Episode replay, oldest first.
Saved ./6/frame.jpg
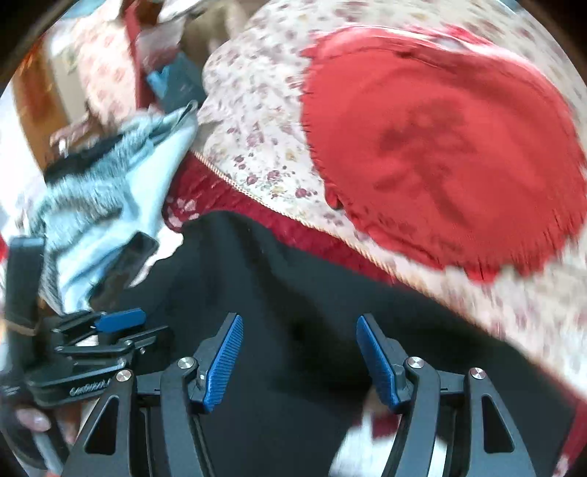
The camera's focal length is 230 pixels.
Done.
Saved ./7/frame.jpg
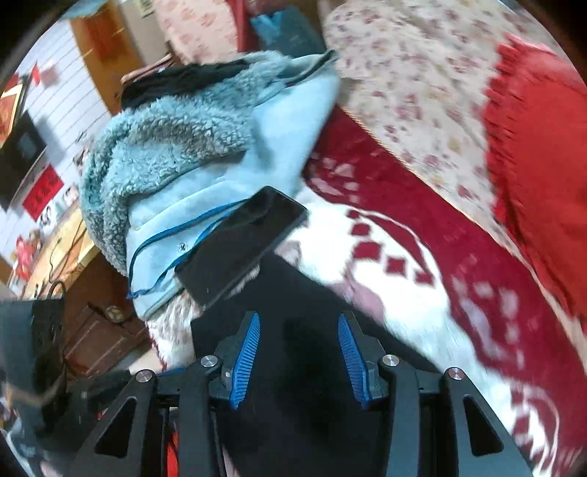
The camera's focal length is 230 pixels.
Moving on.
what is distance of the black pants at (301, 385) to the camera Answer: 12.7 centimetres
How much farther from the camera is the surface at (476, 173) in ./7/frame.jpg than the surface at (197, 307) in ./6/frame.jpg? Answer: 6.0 centimetres
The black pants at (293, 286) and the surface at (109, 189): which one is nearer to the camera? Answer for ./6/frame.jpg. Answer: the black pants at (293, 286)
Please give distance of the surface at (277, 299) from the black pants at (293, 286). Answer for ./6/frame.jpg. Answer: 2.0 centimetres
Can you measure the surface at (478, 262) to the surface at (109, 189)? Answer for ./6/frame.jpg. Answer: 55.6 centimetres
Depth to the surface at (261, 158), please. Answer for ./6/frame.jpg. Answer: 44.9 centimetres
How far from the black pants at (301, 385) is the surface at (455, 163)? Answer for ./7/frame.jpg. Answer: 39.5 centimetres
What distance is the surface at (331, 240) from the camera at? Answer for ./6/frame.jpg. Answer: 25.8 centimetres
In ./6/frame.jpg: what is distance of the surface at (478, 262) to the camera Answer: 20.4 centimetres
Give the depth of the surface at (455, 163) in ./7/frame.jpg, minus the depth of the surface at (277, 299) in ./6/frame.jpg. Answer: 10.4 centimetres
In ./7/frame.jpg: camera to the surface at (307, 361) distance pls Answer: 13.4 centimetres
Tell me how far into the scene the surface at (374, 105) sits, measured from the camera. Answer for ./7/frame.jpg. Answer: 33.9 centimetres
